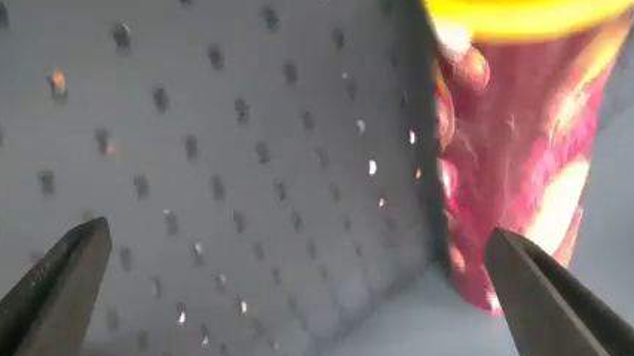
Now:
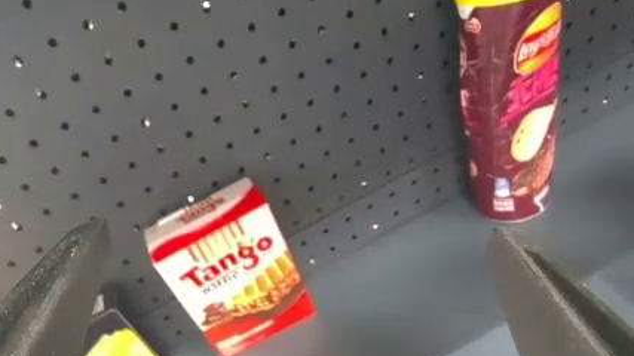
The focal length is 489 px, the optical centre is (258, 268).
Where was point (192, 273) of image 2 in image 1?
out of view
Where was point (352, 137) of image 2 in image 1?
[264, 244]
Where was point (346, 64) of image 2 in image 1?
[233, 144]
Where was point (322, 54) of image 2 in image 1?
[182, 138]
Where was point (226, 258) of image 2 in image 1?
out of view
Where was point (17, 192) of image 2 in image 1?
out of view
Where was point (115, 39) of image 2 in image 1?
out of view
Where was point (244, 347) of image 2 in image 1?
out of view
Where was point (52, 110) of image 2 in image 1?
out of view
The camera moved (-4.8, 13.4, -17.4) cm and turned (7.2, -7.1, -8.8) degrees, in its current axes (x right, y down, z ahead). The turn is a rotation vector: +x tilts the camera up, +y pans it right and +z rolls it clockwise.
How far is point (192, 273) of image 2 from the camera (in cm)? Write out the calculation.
Match in image 1: out of view, so can't triangulate
Depth by eye ≈ 37.0 cm
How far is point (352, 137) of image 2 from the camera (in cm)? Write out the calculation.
Match in image 1: (264, 244)
Lens distortion: small
With the camera's turn undone = (264, 244) rotated by (-7.2, 7.1, 8.8) degrees = (324, 311)
Parallax in y = 311 − 137 = 174 px
Pixels from centre = 311 − 268 = 43 px
Depth = (focal length × move down − pixels from centre × move ahead) / parallax = (489 × 13.4 − 43 × (-17.4)) / 174 = (6552.6 − (-748.2)) / 174 = 7300.8 / 174 = 42.0 cm
